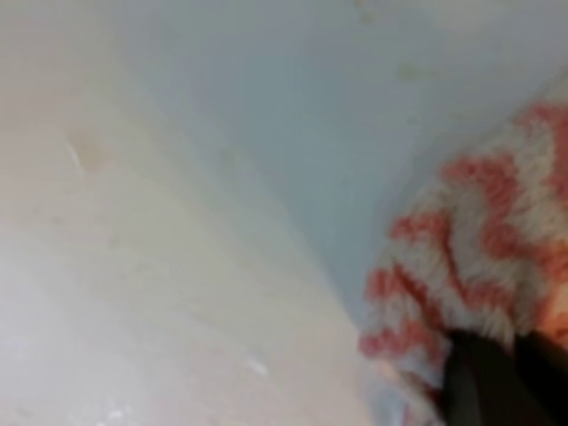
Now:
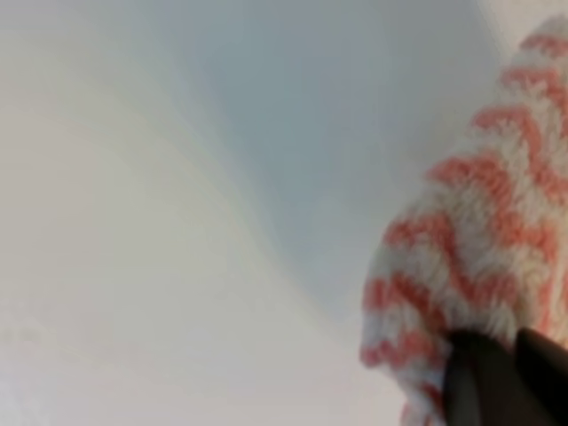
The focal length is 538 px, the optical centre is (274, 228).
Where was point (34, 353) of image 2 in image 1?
out of view
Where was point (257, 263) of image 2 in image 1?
out of view
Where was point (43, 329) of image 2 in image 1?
out of view
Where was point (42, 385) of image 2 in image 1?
out of view
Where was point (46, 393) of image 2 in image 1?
out of view
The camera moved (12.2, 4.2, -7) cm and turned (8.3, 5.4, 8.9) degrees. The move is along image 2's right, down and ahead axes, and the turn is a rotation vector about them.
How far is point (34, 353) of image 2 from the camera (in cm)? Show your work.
In image 1: out of view, so can't triangulate
Depth ≈ 19.5 cm
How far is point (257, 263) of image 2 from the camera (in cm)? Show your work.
In image 1: out of view, so can't triangulate
Depth ≈ 19.1 cm
